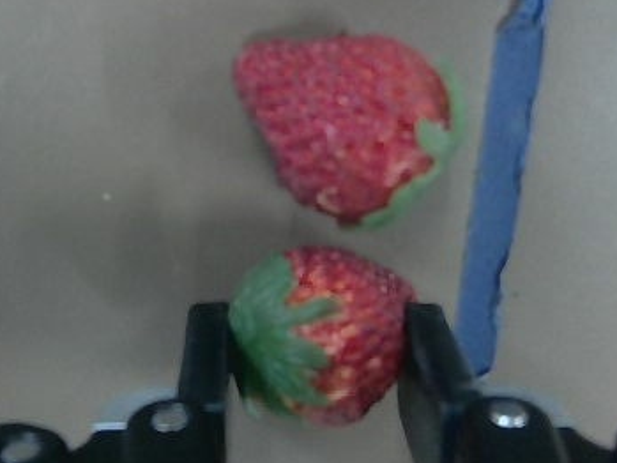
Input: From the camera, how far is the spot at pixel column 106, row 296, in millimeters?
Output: 146 mm
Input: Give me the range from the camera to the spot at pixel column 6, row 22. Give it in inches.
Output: 4.8 in
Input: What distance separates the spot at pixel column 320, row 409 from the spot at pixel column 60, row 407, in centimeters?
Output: 5.1 cm
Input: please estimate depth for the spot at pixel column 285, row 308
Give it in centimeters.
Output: 13.3 cm
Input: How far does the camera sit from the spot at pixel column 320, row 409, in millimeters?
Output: 135 mm
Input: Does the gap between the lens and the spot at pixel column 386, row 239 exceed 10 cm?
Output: Yes
